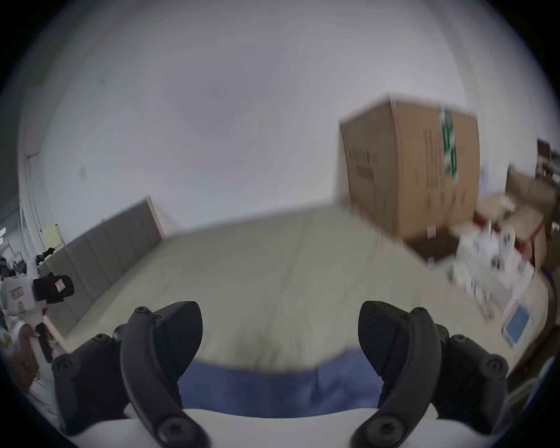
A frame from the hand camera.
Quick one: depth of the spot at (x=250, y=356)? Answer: 301 millimetres
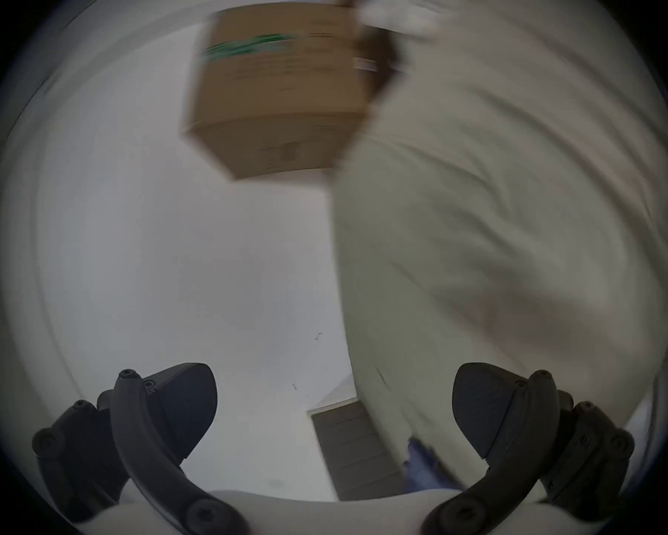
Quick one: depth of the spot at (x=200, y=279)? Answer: 981 millimetres
